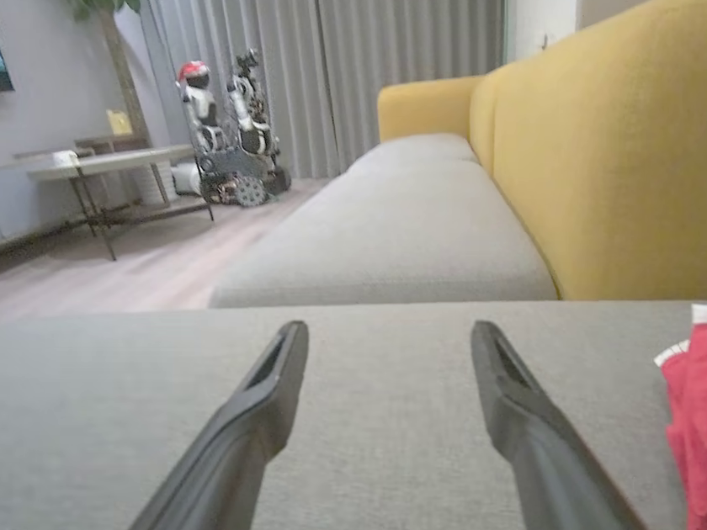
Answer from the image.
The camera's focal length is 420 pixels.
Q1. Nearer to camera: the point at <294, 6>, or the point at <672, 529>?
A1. the point at <672, 529>

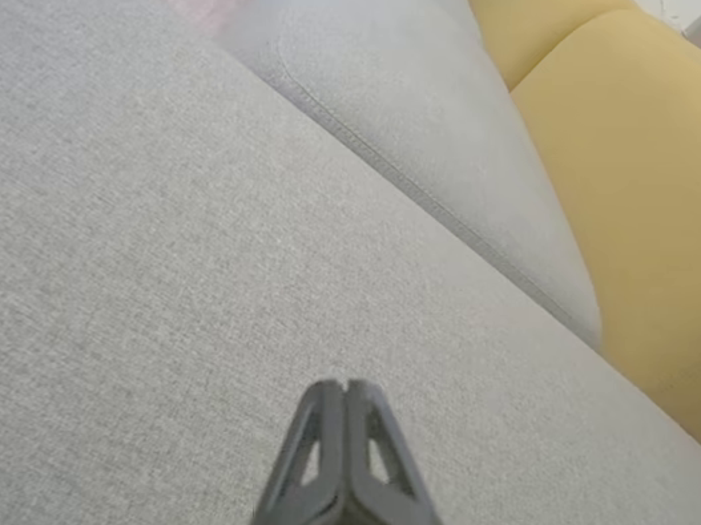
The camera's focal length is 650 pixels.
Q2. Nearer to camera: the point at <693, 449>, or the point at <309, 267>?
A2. the point at <309, 267>

